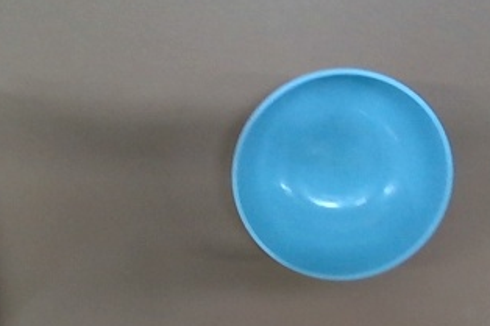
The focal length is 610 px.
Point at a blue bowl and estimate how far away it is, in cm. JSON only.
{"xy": [342, 161], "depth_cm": 41.3}
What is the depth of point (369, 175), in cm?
41.6
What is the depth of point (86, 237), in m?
0.438
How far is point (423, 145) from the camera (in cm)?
38.8
